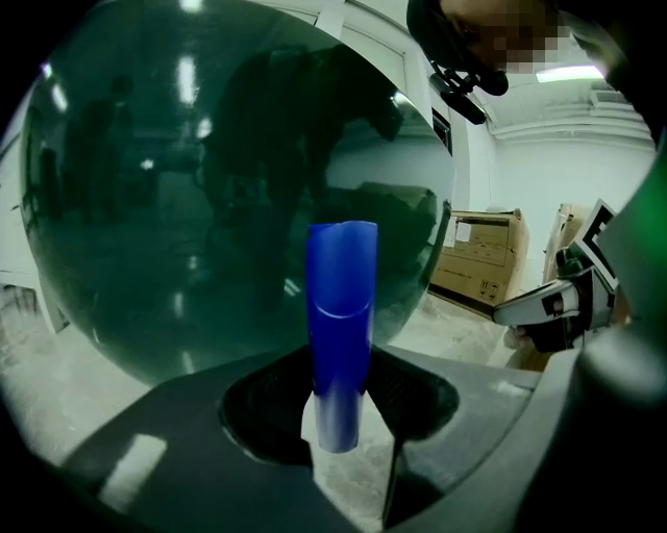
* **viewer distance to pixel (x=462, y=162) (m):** 1.271
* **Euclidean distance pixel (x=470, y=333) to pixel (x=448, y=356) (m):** 0.221
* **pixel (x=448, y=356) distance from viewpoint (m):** 0.356
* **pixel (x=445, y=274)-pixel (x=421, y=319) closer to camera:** pixel (x=421, y=319)
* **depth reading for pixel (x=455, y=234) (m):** 0.736
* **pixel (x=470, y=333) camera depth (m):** 0.464
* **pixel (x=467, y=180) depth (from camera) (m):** 1.266
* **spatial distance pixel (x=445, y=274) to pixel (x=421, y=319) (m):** 0.410
